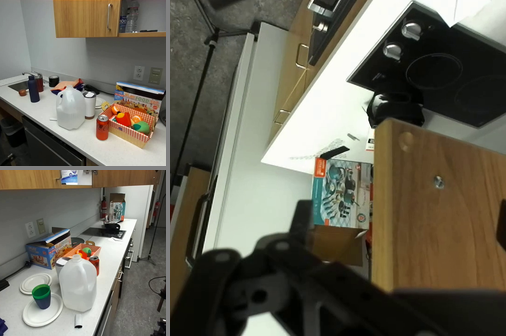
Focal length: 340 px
ok so the spot at pixel 447,58 and the spot at pixel 333,138, which one is further away from the camera in this shot
Tell me briefly.
The spot at pixel 333,138, I'd say.
From where this photo was taken, how far away is the box at pixel 343,191? Tell me briefly.
Somewhere near 4.5 ft.
What is the distance between the camera and the spot at pixel 248,94? Tell me briefly.
Its depth is about 5.8 ft.
Which is closest to the camera between the spot at pixel 323,109 and the spot at pixel 187,103? Tell me briefly.
The nearer one is the spot at pixel 323,109.
Compute the norm of the vector from the spot at pixel 323,109 to the box at pixel 343,191. Tell me briefly.
Straight line: 1.2 ft.
I want the one farther from the camera, the spot at pixel 281,70 or the spot at pixel 247,263. Tell me briefly.
I'd go with the spot at pixel 281,70.
